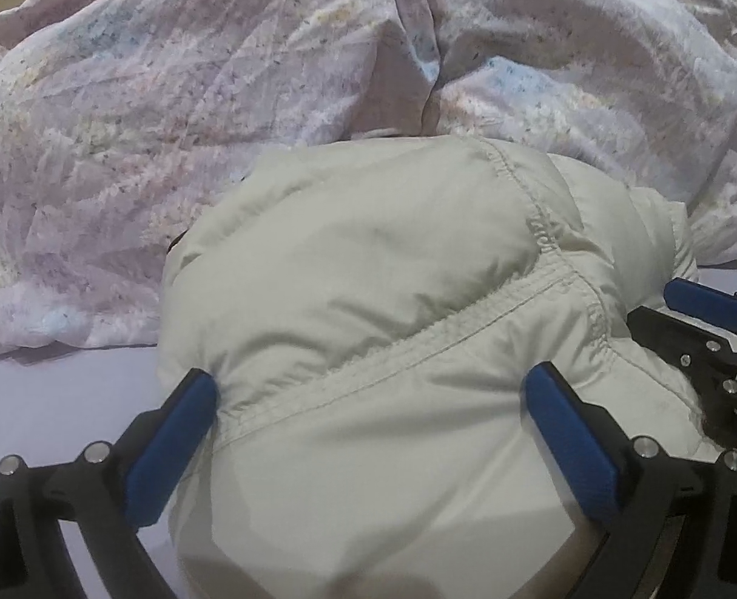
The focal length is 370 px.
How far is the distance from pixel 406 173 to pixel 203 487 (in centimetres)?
12.8

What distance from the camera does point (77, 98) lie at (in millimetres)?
163

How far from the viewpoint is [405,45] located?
20.9 cm

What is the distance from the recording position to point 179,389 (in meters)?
0.095

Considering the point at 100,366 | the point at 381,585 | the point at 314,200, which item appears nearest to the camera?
the point at 381,585

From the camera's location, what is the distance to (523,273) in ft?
0.398

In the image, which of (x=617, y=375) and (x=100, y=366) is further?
(x=100, y=366)

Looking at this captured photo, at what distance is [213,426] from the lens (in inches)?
4.14

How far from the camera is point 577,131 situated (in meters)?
0.226

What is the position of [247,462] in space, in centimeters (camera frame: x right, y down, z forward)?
(-3.5, 4.8, 9.7)

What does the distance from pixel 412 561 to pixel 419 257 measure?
8.8 centimetres

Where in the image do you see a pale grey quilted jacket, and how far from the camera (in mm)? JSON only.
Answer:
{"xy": [375, 358], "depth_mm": 106}

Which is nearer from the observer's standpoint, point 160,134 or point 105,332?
point 160,134

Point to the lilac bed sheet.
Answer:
[42, 419]

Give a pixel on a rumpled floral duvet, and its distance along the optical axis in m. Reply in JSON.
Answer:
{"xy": [193, 85], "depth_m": 0.187}

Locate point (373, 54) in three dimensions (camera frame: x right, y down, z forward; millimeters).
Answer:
(3, -157, 203)

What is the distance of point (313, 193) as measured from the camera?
132mm

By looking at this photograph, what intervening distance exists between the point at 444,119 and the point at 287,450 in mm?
245

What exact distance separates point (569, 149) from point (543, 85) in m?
0.054

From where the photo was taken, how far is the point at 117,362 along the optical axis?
235mm
